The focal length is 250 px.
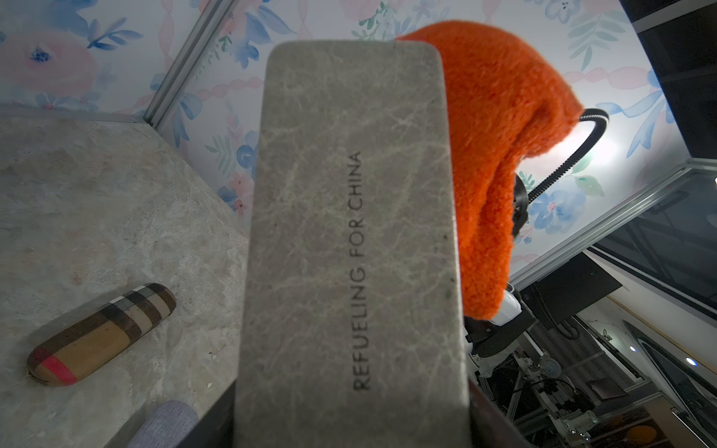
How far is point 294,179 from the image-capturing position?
0.256 feet

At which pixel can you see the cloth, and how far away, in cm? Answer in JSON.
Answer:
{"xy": [504, 155], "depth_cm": 11.5}

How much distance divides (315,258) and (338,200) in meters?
0.018

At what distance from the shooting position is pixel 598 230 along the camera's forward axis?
65.7 cm

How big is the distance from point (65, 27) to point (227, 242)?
44.6 centimetres

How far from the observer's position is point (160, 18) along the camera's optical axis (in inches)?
21.58

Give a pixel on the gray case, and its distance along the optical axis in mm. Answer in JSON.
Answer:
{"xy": [349, 232], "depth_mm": 74}

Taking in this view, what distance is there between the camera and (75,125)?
0.504m

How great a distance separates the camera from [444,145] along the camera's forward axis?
81 mm

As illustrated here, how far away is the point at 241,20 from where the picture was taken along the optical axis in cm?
63.1

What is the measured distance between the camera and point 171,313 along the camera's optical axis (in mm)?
401

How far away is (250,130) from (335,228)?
74.3cm

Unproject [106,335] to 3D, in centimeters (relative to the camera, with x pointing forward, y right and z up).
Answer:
(31.5, -31.0, -12.6)

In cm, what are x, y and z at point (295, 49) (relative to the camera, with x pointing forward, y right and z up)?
(9.0, -2.1, 6.0)

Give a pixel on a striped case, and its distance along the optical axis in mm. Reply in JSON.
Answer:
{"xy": [101, 335], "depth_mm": 311}

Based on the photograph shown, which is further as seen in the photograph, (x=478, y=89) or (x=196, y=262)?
(x=196, y=262)

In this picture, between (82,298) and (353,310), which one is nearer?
(353,310)

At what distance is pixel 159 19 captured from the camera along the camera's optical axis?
1.793 ft

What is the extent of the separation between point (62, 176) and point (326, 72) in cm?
59.4

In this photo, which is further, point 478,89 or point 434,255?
point 478,89
